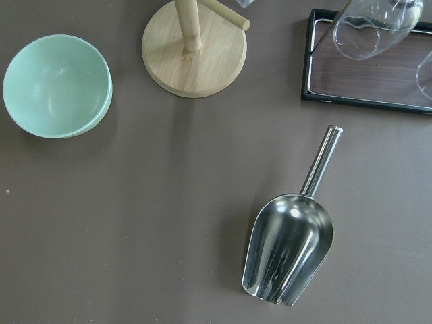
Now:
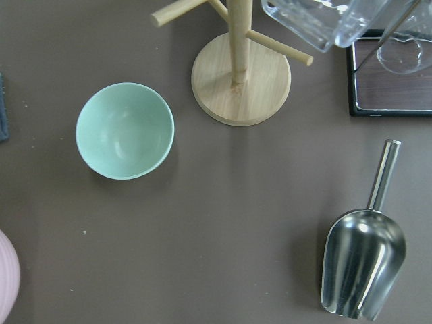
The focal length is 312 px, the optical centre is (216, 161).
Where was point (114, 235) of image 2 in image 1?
[41, 196]
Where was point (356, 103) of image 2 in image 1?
[308, 86]
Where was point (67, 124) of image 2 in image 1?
[3, 75]
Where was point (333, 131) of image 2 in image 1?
[281, 113]
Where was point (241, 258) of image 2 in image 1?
[171, 232]
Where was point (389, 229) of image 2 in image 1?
[319, 216]
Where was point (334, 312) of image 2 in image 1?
[254, 294]
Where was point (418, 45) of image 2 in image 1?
[378, 34]
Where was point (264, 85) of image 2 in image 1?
[216, 56]
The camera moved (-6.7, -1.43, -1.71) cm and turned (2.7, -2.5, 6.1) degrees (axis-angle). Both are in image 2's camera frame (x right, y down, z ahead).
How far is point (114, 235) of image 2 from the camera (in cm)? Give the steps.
In image 1: (41, 196)
Lens distortion: small
With the camera's turn undone = (41, 196) rotated by (-2.7, 2.5, -6.1) degrees = (63, 227)
Parallax in x = 63 - 114 = -51 px
Pixels from centre = 63 - 216 = -153 px
Depth = (focal length × move right - pixels from centre × move ahead) / parallax = (312 × (-6.7) - (-153) × (-1.71)) / (-51) = (-2090.4 - 261.63) / (-51) = -2352.03 / (-51) = 46.1 cm
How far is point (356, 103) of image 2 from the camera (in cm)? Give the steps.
In image 1: (308, 86)
Lens distortion: small
With the camera's turn undone = (308, 86) rotated by (-2.7, 2.5, -6.1) degrees = (314, 90)
Parallax in x = 314 - 356 = -42 px
Pixels from centre = 314 - 216 = 98 px
Depth = (focal length × move right - pixels from centre × move ahead) / parallax = (312 × (-6.7) - 98 × (-1.71)) / (-42) = (-2090.4 - (-167.58)) / (-42) = -1922.82 / (-42) = 45.8 cm
